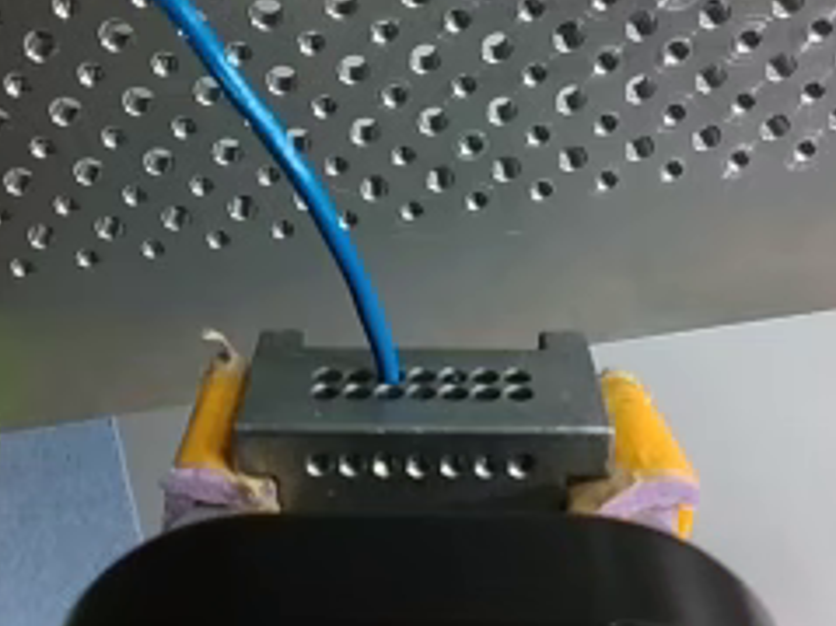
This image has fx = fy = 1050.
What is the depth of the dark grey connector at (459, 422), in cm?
10.4
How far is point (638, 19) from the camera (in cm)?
29.4
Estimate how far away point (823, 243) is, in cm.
33.8
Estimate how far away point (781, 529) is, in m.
0.539
